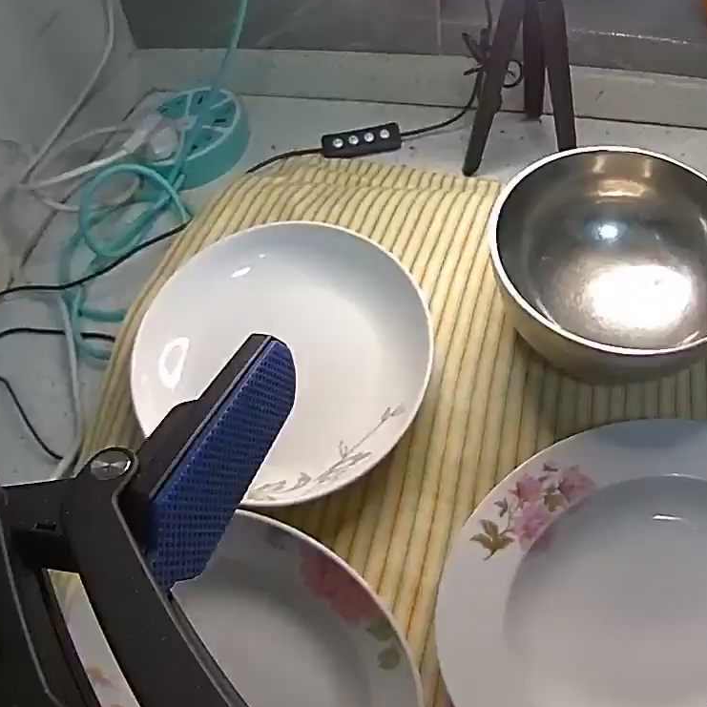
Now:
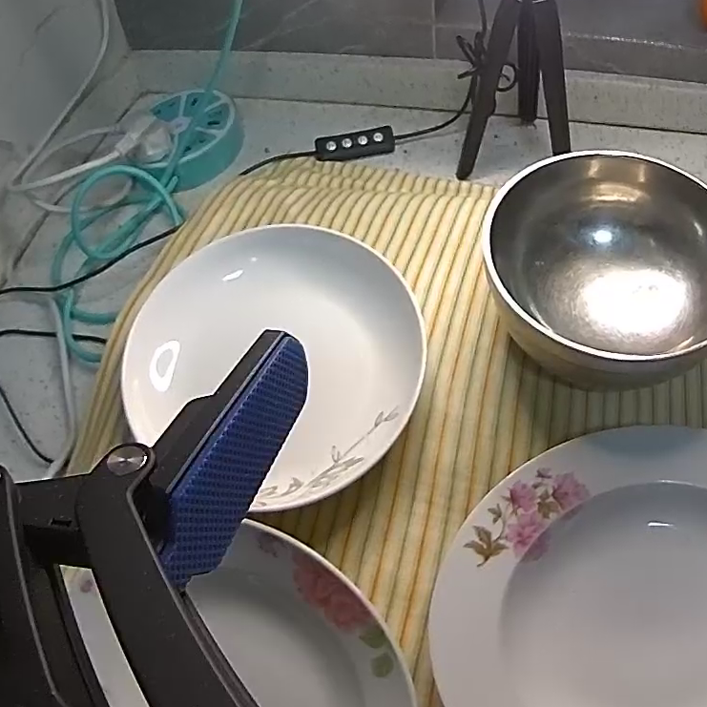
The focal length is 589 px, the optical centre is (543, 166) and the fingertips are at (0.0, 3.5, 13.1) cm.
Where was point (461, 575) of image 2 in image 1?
[467, 568]
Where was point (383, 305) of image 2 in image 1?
[389, 301]
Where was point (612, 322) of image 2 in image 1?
[617, 316]
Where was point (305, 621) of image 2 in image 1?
[312, 613]
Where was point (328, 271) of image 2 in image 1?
[335, 267]
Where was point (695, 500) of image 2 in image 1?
[700, 493]
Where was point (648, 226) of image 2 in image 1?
[654, 221]
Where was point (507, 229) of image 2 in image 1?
[513, 225]
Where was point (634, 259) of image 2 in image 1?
[640, 254]
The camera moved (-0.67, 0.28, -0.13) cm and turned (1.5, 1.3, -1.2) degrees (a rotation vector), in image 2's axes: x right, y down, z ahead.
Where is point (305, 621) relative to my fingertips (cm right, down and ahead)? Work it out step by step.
Same point in image 1: (312, 613)
Lens distortion: large, but it mostly cancels out here
Corrected for the turn = (312, 613) rotated by (-1.5, -1.3, 1.2) degrees = (282, 637)
Shift in x = 282 - 305 = -23 px
Pixels from centre = 282 - 543 = -261 px
Depth = (focal length · move right - pixels from centre · move ahead) / shift = (589 · (-0.67) - (-261) · (-0.13)) / (-23) = (-394.63 - 33.93) / (-23) = -428.56 / (-23) = 18.6 cm
Right of the camera ≈ -10.5 cm
Down from the camera ≈ 20.1 cm
Offset = (right, down, depth) - fingertips = (-10.5, 20.1, 18.6) - (0.0, 3.5, 13.1) = (-10.5, 16.6, 5.5) cm
Would closing now pinch that exact spot? no
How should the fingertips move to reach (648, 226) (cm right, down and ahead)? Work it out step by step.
Same point in image 1: (654, 221)
Lens distortion: too large to triangulate
Estimated depth ≈ 34.9 cm
Right of the camera = (x - centre x) · depth / focal length = (648 - 543) · 34.9 / 589 = 6.2 cm
Down from the camera = (y - centre y) · depth / focal length = (226 - 166) · 34.9 / 589 = 3.6 cm
Offset = (right, down, depth) - fingertips = (6.2, 3.6, 34.9) - (0.0, 3.5, 13.1) = (6.2, 0.1, 21.8) cm
Would closing now pinch that exact spot? no
